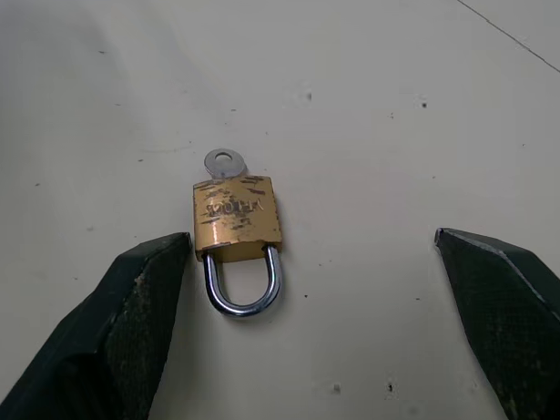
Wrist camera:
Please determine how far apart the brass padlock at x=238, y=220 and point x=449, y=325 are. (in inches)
I get 2.5 in.
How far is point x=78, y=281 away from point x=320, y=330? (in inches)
About 2.6 in apart.
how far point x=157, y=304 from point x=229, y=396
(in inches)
approx 1.1 in
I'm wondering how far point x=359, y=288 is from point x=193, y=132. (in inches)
Somewhere around 3.1 in.
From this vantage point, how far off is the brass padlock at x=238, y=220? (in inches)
Close to 3.8 in.
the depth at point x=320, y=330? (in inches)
About 3.6 in from the camera.
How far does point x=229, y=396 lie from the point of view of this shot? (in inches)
3.3 in or so.
